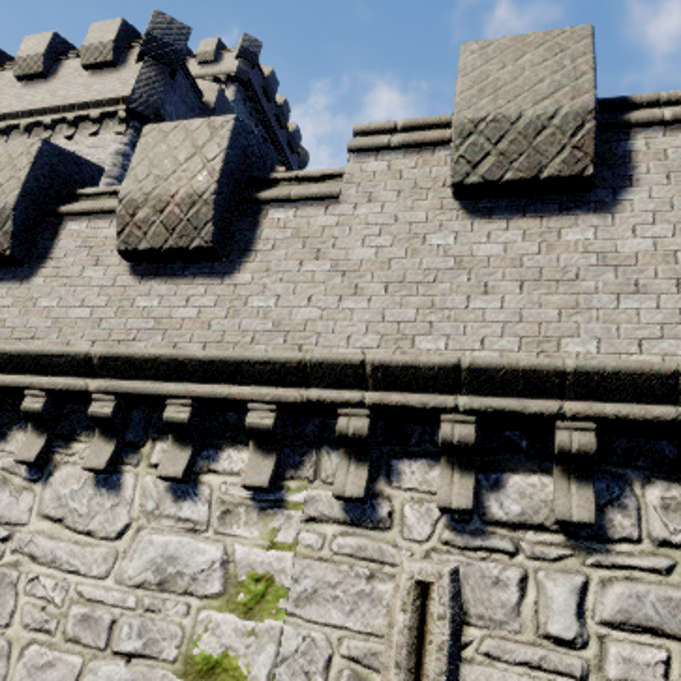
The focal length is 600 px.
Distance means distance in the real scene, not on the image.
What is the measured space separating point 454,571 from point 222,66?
39.6m

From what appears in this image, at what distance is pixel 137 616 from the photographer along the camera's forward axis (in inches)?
234

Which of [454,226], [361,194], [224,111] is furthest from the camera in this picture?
[224,111]

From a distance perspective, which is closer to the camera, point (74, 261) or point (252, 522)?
point (252, 522)

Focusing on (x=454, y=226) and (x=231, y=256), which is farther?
(x=231, y=256)

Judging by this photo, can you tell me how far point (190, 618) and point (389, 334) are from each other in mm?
3420

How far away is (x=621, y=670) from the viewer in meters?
4.74

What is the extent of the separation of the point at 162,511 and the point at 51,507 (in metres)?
1.46

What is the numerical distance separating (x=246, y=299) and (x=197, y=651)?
3.63 m

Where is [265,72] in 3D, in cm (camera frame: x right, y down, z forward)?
(-516, -1812, 4079)

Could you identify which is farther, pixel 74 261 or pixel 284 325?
pixel 74 261

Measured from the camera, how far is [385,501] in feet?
19.0

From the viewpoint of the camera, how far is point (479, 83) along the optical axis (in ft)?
21.3

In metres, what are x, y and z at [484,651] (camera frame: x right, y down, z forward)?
(1.20, 2.61, 5.03)

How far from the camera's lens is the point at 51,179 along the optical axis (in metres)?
8.40

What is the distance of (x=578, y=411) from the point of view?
17.3 feet

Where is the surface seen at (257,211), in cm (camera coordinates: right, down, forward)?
(-102, -157, 727)

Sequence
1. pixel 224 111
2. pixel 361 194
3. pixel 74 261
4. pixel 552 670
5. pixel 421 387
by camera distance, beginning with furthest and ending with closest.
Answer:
pixel 224 111 → pixel 74 261 → pixel 361 194 → pixel 421 387 → pixel 552 670

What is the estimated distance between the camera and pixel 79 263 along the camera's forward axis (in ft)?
25.3

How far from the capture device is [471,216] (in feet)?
21.0

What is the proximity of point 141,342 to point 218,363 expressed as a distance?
1095mm

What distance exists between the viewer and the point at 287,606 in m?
5.58

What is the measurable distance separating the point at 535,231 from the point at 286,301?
8.75 ft
